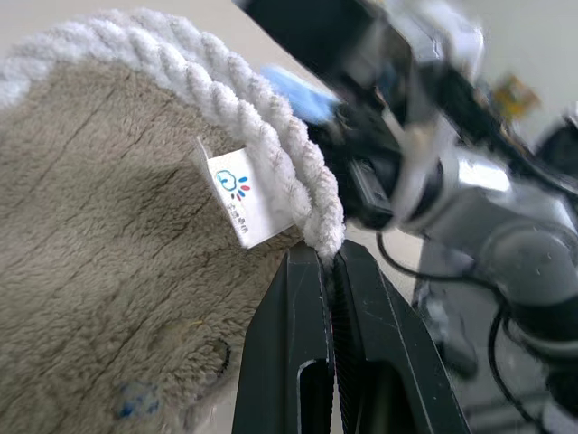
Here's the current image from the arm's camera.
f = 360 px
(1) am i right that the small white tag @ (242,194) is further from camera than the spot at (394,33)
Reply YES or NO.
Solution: NO
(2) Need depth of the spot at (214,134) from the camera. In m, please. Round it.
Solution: 0.11
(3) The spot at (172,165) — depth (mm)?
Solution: 105
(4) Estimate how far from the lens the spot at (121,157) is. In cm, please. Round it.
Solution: 10
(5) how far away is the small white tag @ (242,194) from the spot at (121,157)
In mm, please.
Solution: 38
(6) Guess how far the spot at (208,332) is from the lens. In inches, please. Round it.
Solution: 4
